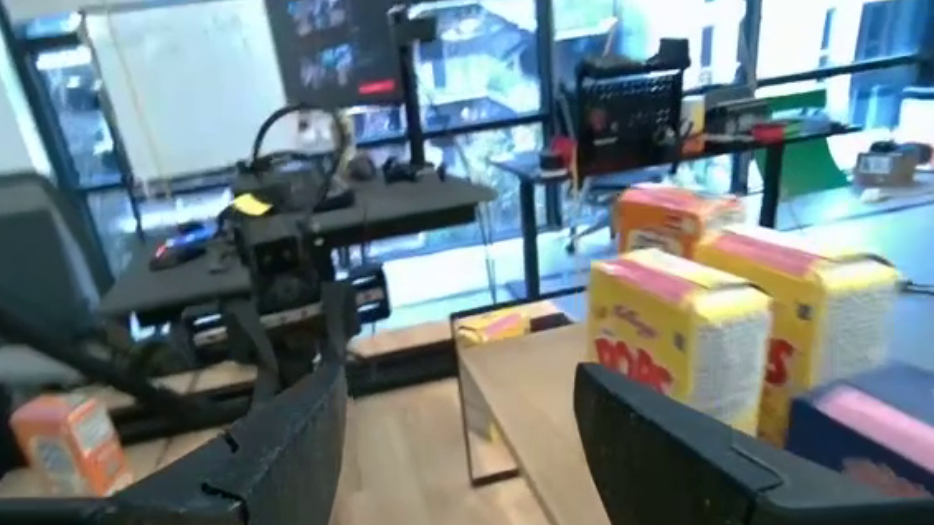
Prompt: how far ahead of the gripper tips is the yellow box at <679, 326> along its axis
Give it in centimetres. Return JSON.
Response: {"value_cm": 10.5}

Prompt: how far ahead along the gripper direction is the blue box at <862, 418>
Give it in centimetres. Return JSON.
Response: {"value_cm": 2.3}

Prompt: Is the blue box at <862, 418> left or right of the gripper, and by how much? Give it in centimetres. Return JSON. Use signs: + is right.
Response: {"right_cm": 10.6}

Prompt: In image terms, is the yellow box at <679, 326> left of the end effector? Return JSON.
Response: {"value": false}

